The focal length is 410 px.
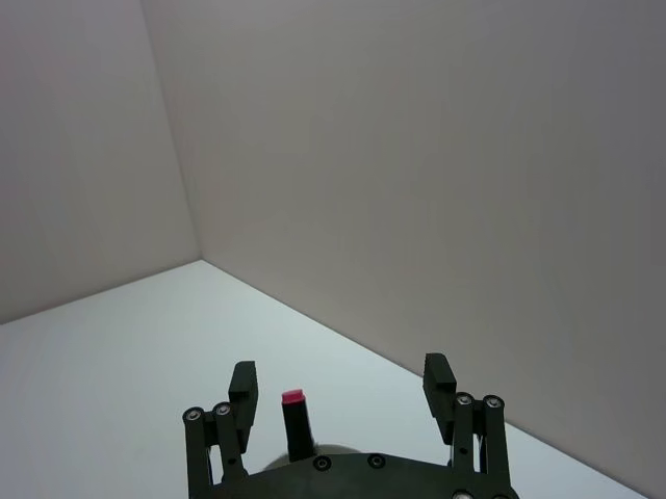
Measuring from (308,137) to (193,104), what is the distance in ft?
1.029

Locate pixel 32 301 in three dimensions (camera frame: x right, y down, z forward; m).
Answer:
(-0.531, 0.093, 0.724)

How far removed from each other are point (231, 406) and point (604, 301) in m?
0.288

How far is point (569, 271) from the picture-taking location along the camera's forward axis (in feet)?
1.036

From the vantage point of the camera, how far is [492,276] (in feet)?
1.214

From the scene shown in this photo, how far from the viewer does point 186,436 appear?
135 millimetres

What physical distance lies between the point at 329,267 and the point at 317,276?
0.035m

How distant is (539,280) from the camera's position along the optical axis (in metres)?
0.337

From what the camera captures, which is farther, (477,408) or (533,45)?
(533,45)

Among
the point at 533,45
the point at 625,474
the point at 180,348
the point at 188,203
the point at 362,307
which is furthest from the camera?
the point at 188,203

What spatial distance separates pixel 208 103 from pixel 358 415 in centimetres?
52.3

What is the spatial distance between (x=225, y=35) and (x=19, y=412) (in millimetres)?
549

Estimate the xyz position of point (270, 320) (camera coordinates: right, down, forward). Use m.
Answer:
(-0.092, 0.107, 0.623)

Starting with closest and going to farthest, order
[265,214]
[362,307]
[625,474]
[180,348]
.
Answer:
[625,474], [362,307], [180,348], [265,214]

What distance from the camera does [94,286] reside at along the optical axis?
78.2cm

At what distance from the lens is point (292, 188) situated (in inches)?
22.00

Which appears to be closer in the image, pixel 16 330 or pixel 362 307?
pixel 362 307

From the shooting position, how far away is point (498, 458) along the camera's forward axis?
5.04 inches

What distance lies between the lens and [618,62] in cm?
25.1

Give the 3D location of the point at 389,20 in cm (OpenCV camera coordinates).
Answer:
(5.3, -20.5, 36.2)

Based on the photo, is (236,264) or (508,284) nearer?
(508,284)

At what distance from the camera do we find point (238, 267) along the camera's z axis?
2.556 feet

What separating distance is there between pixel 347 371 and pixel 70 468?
0.301 meters
